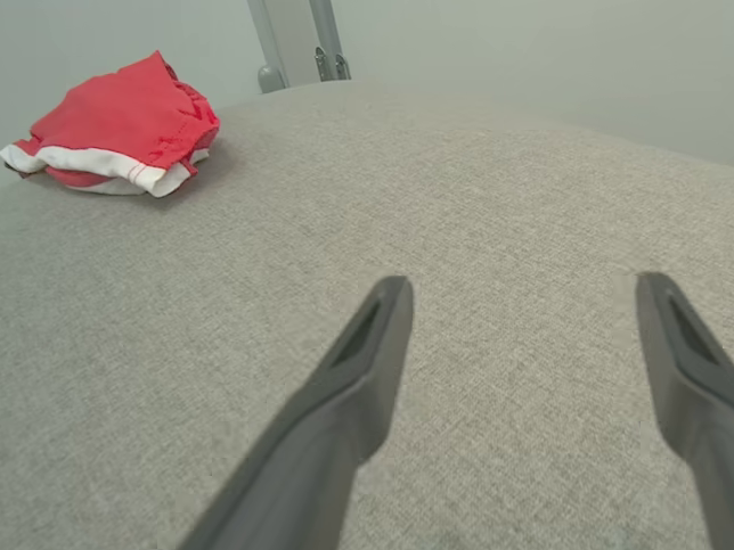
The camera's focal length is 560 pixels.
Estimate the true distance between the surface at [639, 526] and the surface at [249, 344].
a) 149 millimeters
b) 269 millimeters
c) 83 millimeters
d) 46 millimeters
a)
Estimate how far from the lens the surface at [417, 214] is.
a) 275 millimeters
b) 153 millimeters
a)
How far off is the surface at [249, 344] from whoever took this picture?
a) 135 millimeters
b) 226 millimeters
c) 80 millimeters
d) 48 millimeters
b)
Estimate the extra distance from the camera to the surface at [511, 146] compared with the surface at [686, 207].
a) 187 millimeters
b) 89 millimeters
b)
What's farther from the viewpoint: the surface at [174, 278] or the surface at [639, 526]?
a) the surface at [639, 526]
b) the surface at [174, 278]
b)
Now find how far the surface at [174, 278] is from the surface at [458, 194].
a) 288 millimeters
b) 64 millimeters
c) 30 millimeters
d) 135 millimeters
d)
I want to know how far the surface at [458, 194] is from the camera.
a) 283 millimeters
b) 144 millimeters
a)
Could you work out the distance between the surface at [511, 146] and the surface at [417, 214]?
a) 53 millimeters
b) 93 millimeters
b)
